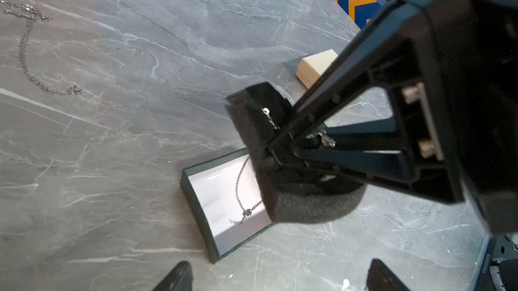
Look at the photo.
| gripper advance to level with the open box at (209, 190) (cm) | 13.7 |
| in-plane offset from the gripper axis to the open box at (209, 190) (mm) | 76 left, 69 down |
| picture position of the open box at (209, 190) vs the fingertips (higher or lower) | higher |
